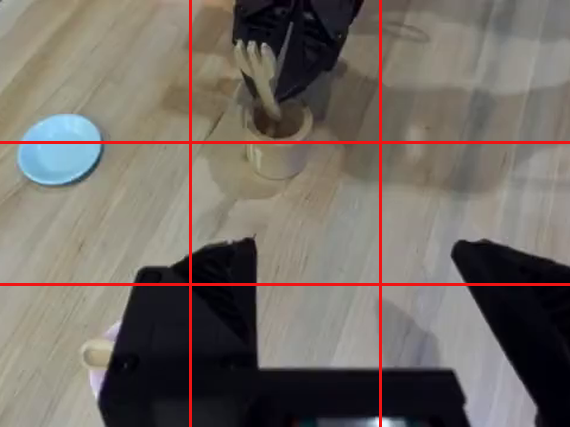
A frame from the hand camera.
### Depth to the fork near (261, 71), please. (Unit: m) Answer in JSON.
{"value_m": 0.33}

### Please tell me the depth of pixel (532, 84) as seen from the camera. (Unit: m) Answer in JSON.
{"value_m": 0.47}

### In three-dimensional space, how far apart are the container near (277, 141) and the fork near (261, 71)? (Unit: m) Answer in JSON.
{"value_m": 0.06}

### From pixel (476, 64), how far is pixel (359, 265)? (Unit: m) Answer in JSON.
{"value_m": 0.27}

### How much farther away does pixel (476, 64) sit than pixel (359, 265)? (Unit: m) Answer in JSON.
{"value_m": 0.10}

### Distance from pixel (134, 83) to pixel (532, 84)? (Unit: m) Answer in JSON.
{"value_m": 0.42}

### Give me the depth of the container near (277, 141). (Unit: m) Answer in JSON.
{"value_m": 0.36}

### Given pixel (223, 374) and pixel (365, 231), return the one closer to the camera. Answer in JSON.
{"value": "pixel (223, 374)"}

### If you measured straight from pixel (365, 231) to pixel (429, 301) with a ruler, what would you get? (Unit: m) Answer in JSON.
{"value_m": 0.08}

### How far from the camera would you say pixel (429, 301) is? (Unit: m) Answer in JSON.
{"value_m": 0.36}

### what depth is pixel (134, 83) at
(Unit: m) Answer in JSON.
{"value_m": 0.45}

